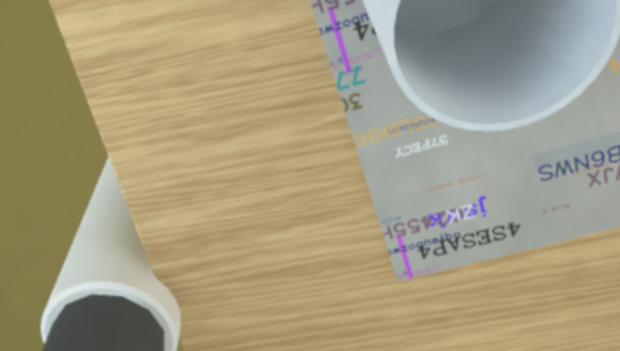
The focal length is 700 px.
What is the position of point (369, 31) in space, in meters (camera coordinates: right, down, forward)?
(0.031, -0.077, 0.379)

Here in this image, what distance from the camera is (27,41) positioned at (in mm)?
1322

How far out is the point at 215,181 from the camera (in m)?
0.422

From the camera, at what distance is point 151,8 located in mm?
366

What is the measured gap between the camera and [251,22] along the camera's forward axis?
374mm

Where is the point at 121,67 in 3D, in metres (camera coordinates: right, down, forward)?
(-0.105, -0.060, 0.382)

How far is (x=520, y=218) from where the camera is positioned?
1.459 feet

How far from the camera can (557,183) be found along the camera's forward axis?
433 mm

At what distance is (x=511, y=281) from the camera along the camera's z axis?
471 mm

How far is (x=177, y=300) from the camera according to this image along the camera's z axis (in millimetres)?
467

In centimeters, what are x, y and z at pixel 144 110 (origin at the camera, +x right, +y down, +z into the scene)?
(-9.5, -3.7, 39.6)

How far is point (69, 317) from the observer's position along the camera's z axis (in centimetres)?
42.2

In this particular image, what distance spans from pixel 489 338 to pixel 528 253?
7.3 centimetres
